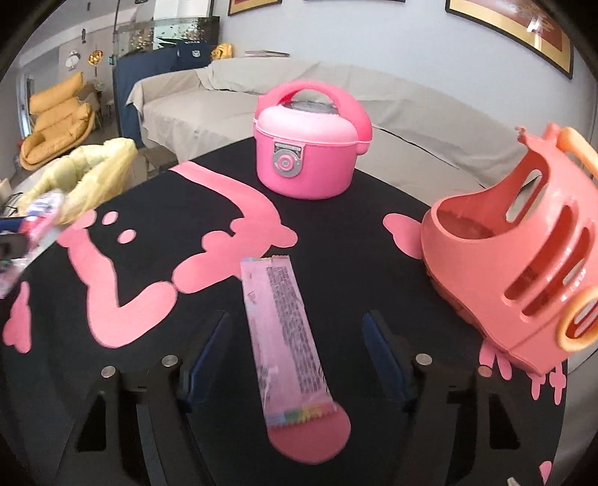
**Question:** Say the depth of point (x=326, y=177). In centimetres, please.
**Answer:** 20.7 centimetres.

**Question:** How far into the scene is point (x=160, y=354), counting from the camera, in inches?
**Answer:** I'd estimate 4.5 inches.

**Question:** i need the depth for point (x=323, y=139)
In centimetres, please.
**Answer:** Roughly 18.0 centimetres.

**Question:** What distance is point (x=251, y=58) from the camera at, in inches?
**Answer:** Roughly 42.9 inches.

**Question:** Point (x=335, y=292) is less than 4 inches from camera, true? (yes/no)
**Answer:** no

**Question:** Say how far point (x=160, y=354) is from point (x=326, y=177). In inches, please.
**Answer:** Roughly 7.8 inches in a straight line.

